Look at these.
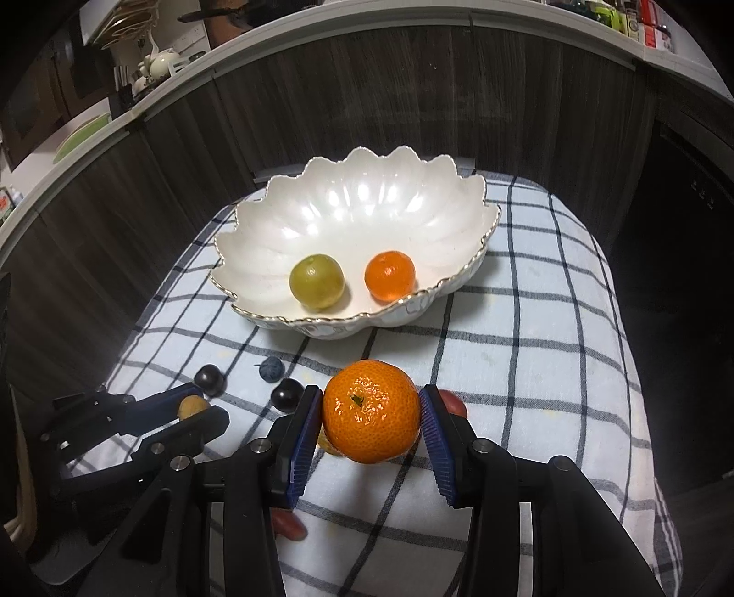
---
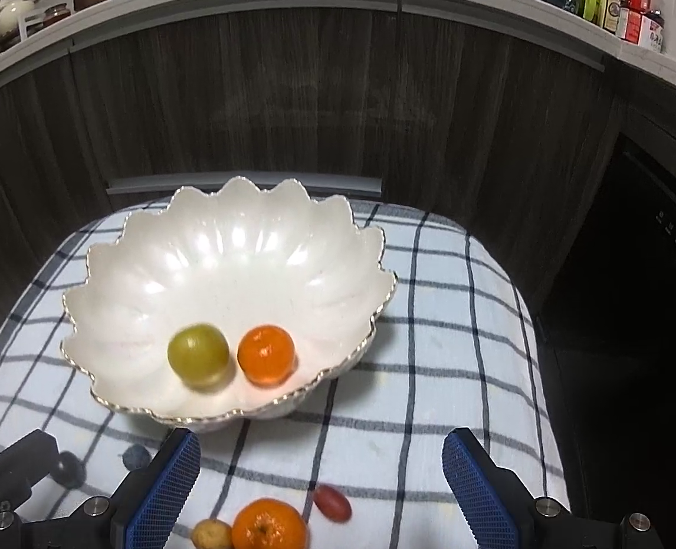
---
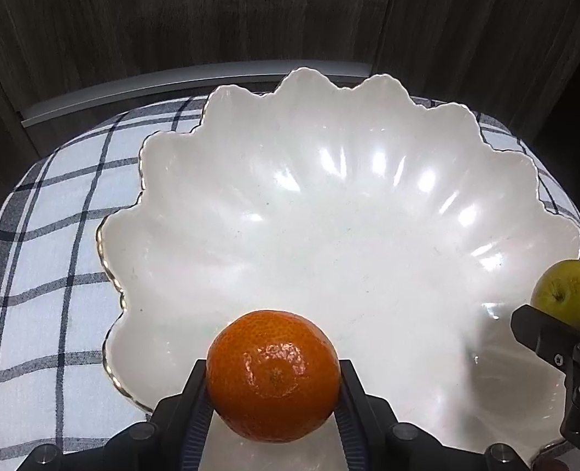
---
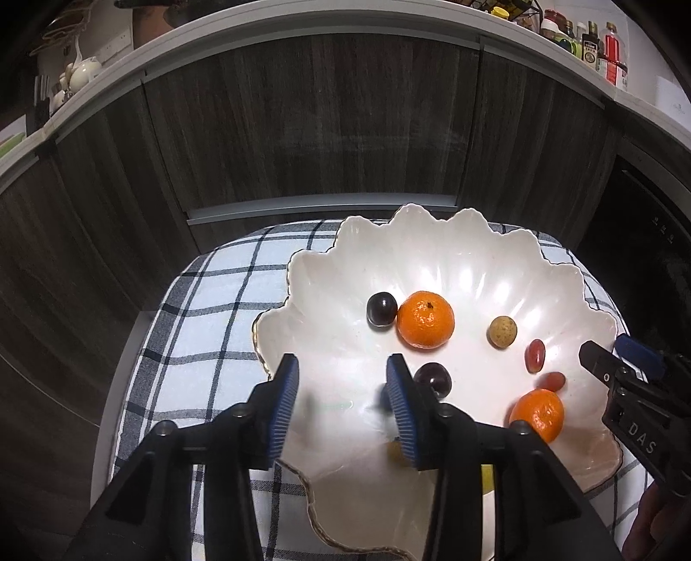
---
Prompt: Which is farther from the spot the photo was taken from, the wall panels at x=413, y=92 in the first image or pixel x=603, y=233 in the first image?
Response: Pixel x=603, y=233 in the first image.

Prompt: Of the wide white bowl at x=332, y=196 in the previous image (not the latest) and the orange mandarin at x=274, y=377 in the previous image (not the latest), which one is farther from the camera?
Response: The wide white bowl.

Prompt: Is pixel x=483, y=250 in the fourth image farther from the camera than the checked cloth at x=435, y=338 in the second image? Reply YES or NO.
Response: NO.

